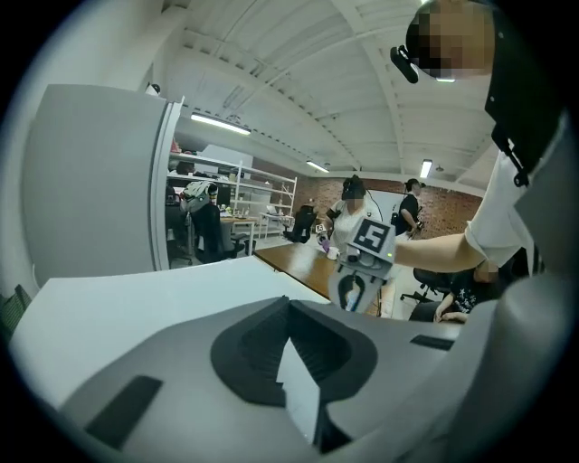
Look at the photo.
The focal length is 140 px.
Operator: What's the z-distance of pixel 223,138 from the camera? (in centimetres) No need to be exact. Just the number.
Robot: 351
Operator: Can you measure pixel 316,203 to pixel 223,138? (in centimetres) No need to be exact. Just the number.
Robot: 434
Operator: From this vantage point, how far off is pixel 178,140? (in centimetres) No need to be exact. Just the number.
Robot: 285
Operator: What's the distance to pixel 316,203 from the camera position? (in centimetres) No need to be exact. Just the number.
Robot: 589
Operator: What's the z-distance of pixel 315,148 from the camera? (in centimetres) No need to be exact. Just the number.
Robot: 422
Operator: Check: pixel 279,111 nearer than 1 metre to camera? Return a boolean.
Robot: false
